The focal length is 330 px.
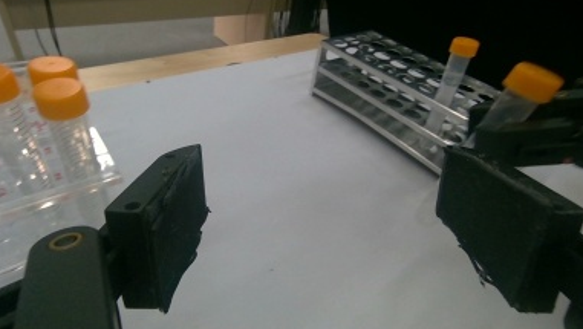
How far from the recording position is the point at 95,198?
7.36 inches

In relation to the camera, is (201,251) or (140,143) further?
(140,143)

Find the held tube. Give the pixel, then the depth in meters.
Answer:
(522, 92), 0.154 meters

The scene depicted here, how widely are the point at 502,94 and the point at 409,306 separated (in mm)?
150

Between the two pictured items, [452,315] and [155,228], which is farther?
[452,315]

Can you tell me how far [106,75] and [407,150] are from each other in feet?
1.259

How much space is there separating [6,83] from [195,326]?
0.159 m

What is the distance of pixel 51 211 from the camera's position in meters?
0.180

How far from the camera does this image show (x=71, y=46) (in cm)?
183.2

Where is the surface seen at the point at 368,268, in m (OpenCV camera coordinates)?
(0.057, 0.077, 0.247)

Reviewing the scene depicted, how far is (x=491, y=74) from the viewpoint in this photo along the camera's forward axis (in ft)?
3.221

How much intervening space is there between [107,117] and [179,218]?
0.993 feet

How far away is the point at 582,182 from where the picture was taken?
0.374 metres

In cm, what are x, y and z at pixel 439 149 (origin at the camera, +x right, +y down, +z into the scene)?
(15.3, -1.6, 34.3)

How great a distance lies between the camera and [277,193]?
0.952ft

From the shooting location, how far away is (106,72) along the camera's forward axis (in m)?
0.432

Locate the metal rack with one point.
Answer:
[392, 84]

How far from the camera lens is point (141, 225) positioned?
64mm

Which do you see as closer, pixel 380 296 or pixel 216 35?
pixel 380 296
